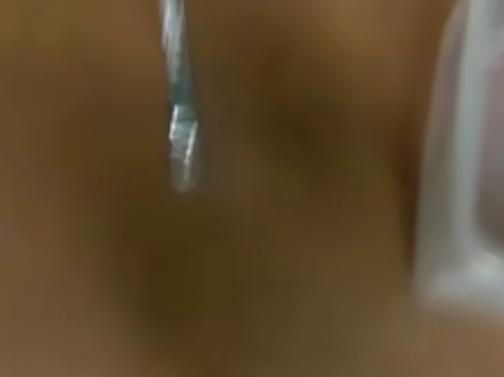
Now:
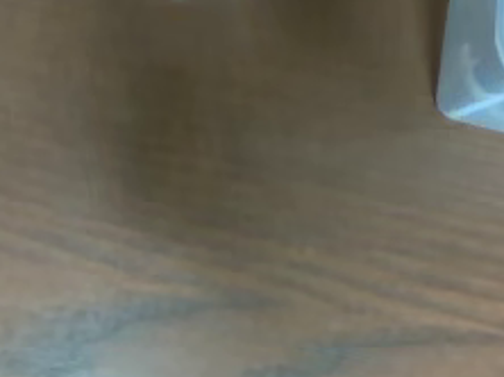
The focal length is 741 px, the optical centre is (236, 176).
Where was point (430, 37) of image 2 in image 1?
[405, 222]
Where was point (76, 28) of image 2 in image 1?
[96, 213]
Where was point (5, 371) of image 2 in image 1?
out of view
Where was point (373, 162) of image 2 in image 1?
[358, 334]
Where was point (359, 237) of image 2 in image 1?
out of view
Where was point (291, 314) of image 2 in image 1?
out of view
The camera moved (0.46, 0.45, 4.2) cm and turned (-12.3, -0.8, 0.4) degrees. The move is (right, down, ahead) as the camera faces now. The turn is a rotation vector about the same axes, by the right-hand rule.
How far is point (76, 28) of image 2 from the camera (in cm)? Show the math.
Match in image 1: (96, 213)
Lens distortion: small
Corrected for the turn = (96, 213) rotated by (12.3, 0.8, -0.4) degrees = (105, 54)
Disparity in x = 105 - 76 = 29 px
Pixels from centre = 105 - 236 = -131 px
Depth = (focal length × move right - pixels from centre × move ahead) / disparity = (741 × 0.46 - (-131) × 4.2) / 29 = (340.86 - (-550.2)) / 29 = 891.06 / 29 = 30.7 cm
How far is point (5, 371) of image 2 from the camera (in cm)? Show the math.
Match in image 1: out of view, so can't triangulate
Depth by eye ≈ 29.1 cm
